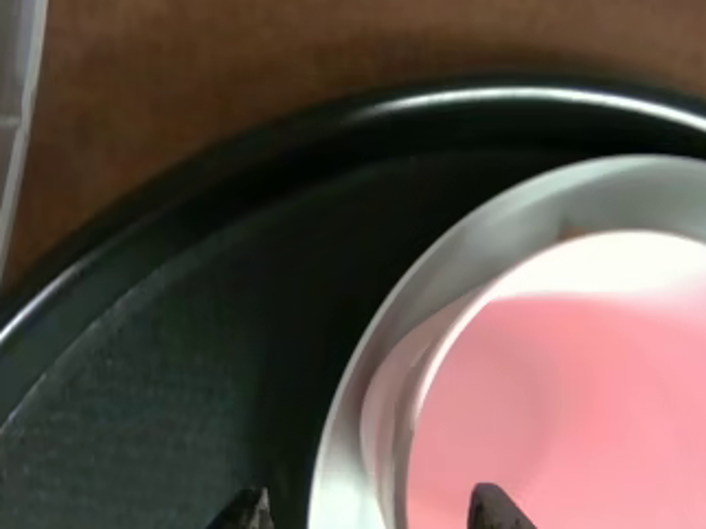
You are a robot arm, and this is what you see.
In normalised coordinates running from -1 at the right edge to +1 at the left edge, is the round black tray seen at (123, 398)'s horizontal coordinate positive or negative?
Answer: positive
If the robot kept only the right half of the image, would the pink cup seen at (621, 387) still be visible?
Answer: yes
